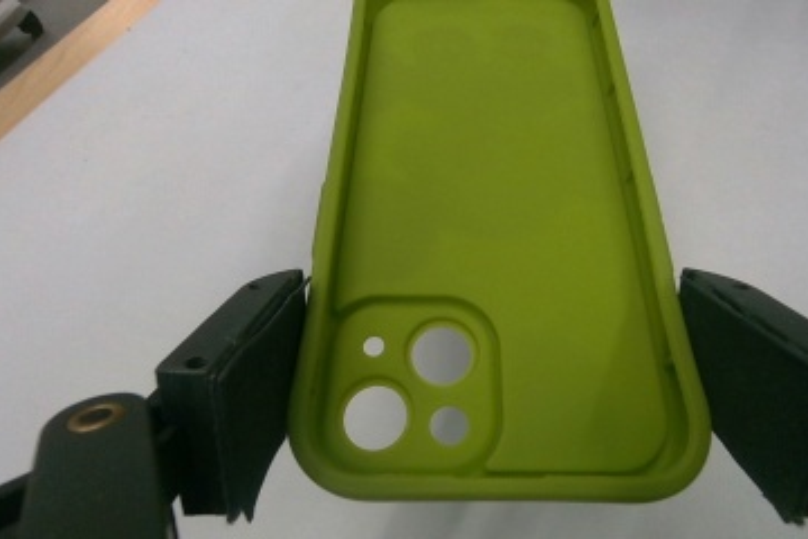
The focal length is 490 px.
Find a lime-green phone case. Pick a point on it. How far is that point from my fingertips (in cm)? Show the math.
Where the fingertips would meet: at (479, 301), depth: about 11.4 cm
Lime-green phone case: at (492, 239), depth: about 10.0 cm
Ahead = object depth - fingertip depth = 10.0 - 11.4 = -1.4 cm
Right of the fingertips: about 0.2 cm
Down from the fingertips: about -1.4 cm
Straight-line distance = sqrt(ahead^2 + right^2 + down^2) = sqrt((-1.4)^2 + 0.2^2 + (-1.4)^2) = 2.0 cm
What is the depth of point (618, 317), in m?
0.092
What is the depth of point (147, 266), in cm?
22.3
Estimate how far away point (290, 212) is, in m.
0.224
